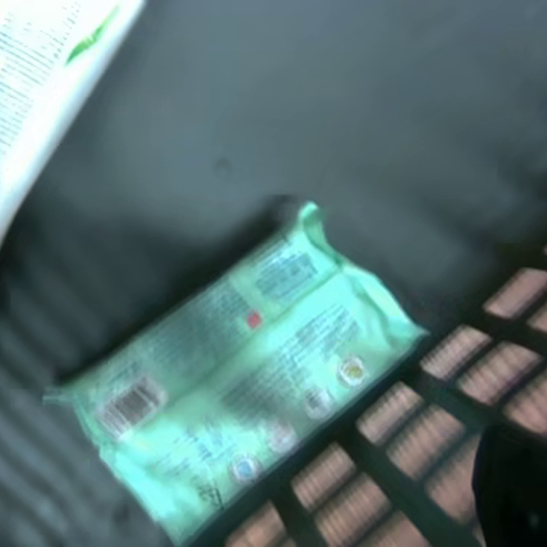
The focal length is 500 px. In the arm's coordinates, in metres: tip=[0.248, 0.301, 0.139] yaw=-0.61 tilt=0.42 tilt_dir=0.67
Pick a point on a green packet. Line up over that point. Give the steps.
Green packet: pixel (224, 385)
Spot straight below the gripper: (171, 343)
Error right in the picture ≈ 0.020 m
Error up in the picture ≈ -0.015 m
Picture right, in the arm's axes = (cos(yaw), sin(yaw)) = (cos(-0.61), sin(-0.61)) = (0.820, -0.573)
Picture up, in the arm's axes = (-sin(yaw), cos(yaw)) = (0.573, 0.820)
Move = error right · picture right + error up · picture up = 0.020 · (0.820, -0.573) + (-0.015) · (0.573, 0.820) = (0.008, -0.024) m
Goal = tip + move = (0.248, 0.301) + (0.008, -0.024) = (0.256, 0.277) m
Length of the move = √(0.008² + (-0.024)²) = 0.025 m
Lined up already (within 0.02 m)? 0.025 ≥ 0.02, so no
